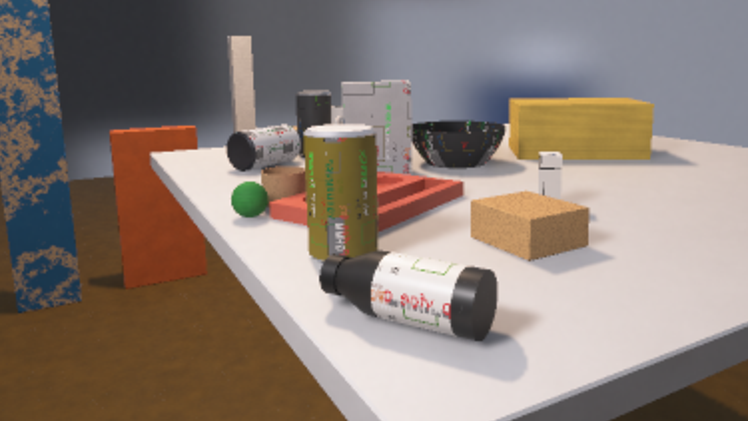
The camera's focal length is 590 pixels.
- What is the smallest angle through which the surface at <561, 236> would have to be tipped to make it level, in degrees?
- 90°
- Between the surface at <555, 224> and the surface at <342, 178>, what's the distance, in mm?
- 204mm
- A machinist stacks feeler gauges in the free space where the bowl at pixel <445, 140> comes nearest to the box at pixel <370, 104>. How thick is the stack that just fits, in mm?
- 14mm
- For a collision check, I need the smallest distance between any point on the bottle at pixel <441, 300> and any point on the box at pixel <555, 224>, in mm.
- 135mm
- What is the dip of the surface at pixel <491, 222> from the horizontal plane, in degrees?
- 90°
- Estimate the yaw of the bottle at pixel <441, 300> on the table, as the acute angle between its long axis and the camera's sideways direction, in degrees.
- 32°
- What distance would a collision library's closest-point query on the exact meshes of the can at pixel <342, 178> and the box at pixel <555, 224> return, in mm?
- 103mm
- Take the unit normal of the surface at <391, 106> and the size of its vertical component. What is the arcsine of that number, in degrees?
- 0°
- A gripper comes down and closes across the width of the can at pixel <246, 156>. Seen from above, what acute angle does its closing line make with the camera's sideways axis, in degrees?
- 33°
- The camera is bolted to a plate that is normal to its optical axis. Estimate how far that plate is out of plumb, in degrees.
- 15°
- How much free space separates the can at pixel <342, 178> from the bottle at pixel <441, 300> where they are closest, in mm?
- 65mm
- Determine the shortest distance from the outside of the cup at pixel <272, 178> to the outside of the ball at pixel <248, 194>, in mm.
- 15mm
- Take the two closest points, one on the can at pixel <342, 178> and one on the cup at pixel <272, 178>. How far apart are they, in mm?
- 156mm
